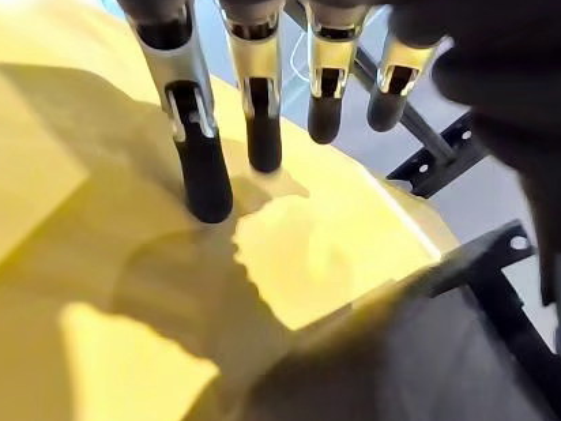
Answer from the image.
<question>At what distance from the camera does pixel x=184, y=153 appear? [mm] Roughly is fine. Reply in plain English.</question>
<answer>That's 126 mm.</answer>
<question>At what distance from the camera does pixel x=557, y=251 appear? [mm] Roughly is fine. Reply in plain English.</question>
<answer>That's 57 mm.</answer>
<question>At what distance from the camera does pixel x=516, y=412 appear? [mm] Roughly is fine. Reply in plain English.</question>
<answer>That's 81 mm.</answer>
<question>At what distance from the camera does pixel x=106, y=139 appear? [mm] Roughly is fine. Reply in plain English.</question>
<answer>That's 120 mm.</answer>
